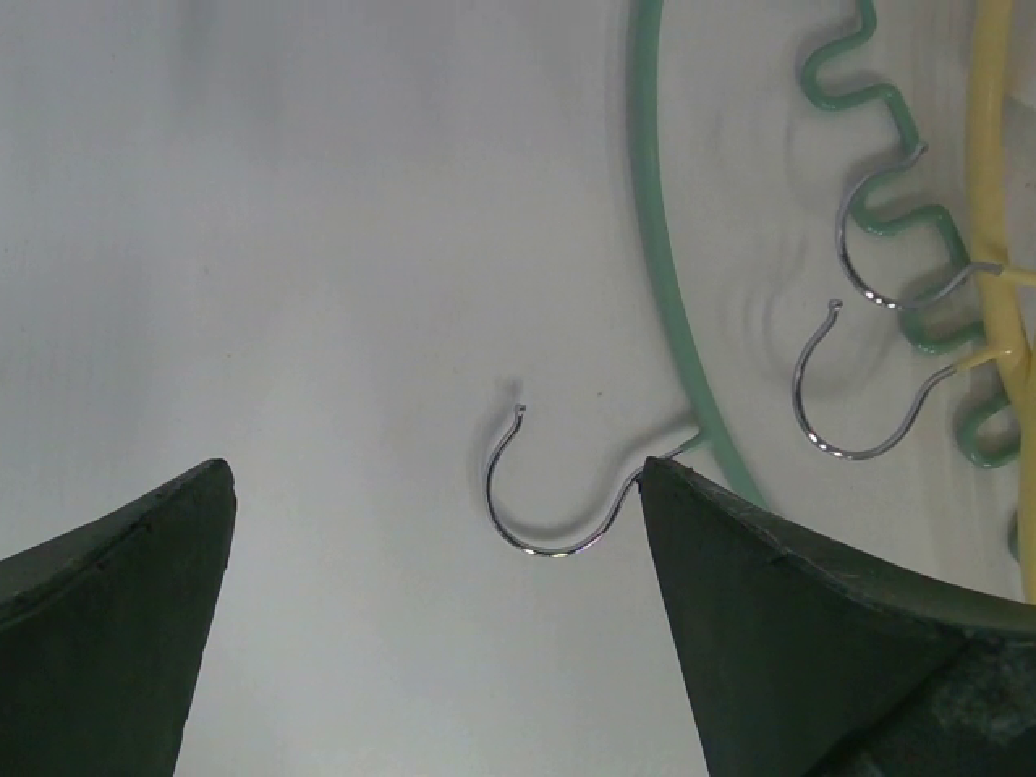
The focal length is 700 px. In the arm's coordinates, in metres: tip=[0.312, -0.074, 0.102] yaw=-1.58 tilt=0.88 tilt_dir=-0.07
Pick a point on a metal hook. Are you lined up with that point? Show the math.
Metal hook: at (944, 373)
Going straight down, the gripper lands at: (420, 441)
Error right in the picture ≈ 0.189 m
Error up in the picture ≈ 0.024 m
Picture right, in the arm's axes = (cos(yaw), sin(yaw)) = (cos(-1.58), sin(-1.58)) = (-0.009, -1.000)
Picture up, in the arm's axes = (-sin(yaw), cos(yaw)) = (1.000, -0.009)
Move = error right × picture right + error up × picture up = 0.189 × (-0.009, -1.000) + 0.024 × (1.000, -0.009) = (0.022, -0.189) m
New position = tip + move = (0.312, -0.074) + (0.022, -0.189) = (0.334, -0.263) m
Length of the move = √(0.022² + (-0.189)²) = 0.190 m
Lined up (within 0.02 m)? 0.190 ≥ 0.02, so no
